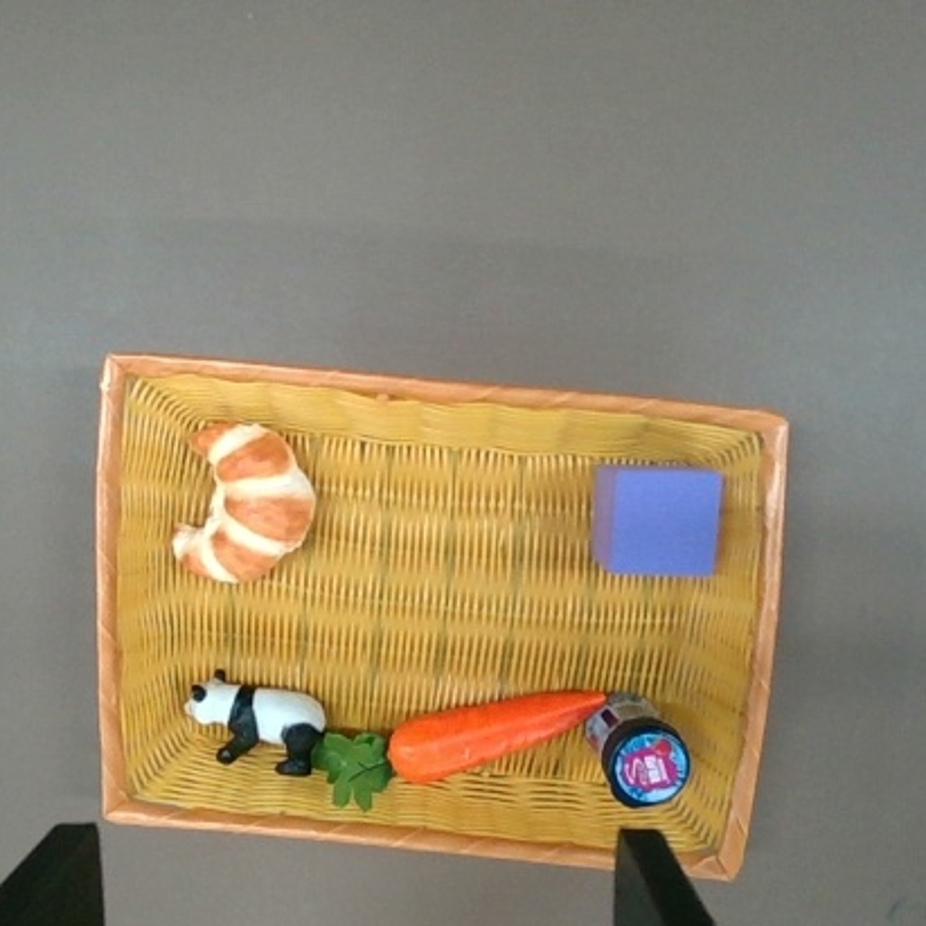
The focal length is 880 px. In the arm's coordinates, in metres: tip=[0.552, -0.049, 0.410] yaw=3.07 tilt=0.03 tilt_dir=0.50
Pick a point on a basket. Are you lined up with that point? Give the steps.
Basket: pixel (442, 586)
Spot straight below the gripper: (411, 581)
Gap right in the picture: about 0.020 m
Gap up in the picture: about -0.004 m
Picture right, in the arm's axes = (cos(yaw), sin(yaw)) = (cos(3.07), sin(3.07)) = (-0.997, 0.072)
Picture up, in the arm's axes = (-sin(yaw), cos(yaw)) = (-0.072, -0.997)
Move = gap right * picture right + gap up * picture up = 0.020 * (-0.997, 0.072) + (-0.004) * (-0.072, -0.997) = (-0.020, 0.005) m
Goal = tip + move = (0.552, -0.049) + (-0.020, 0.005) = (0.532, -0.044) m
Distance to move = sqrt((-0.020)^2 + 0.005^2) = 0.021 m
Lined up (within 0.02 m)? 0.021 >= 0.02, so no
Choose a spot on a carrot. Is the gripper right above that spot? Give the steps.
Carrot: pixel (433, 744)
Spot straight below the gripper: (411, 581)
Gap right in the picture: about 0.013 m
Gap up in the picture: about -0.100 m
Picture right, in the arm's axes = (cos(yaw), sin(yaw)) = (cos(3.07), sin(3.07)) = (-0.997, 0.072)
Picture up, in the arm's axes = (-sin(yaw), cos(yaw)) = (-0.072, -0.997)
Move = gap right * picture right + gap up * picture up = 0.013 * (-0.997, 0.072) + (-0.100) * (-0.072, -0.997) = (-0.006, 0.101) m
Goal = tip + move = (0.552, -0.049) + (-0.006, 0.101) = (0.546, 0.052) m
Distance to move = sqrt((-0.006)^2 + 0.101^2) = 0.101 m
Lined up (within 0.02 m)? 0.101 >= 0.02, so no
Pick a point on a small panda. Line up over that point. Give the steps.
Small panda: pixel (257, 715)
Spot straight below the gripper: (411, 581)
Gap right in the picture: about -0.099 m
Gap up in the picture: about -0.079 m
Picture right, in the arm's axes = (cos(yaw), sin(yaw)) = (cos(3.07), sin(3.07)) = (-0.997, 0.072)
Picture up, in the arm's axes = (-sin(yaw), cos(yaw)) = (-0.072, -0.997)
Move = gap right * picture right + gap up * picture up = -0.099 * (-0.997, 0.072) + (-0.079) * (-0.072, -0.997) = (0.104, 0.072) m
Goal = tip + move = (0.552, -0.049) + (0.104, 0.072) = (0.656, 0.023) m
Distance to move = sqrt(0.104^2 + 0.072^2) = 0.126 m
Lined up to begin with (within 0.02 m)? 0.126 >= 0.02, so no
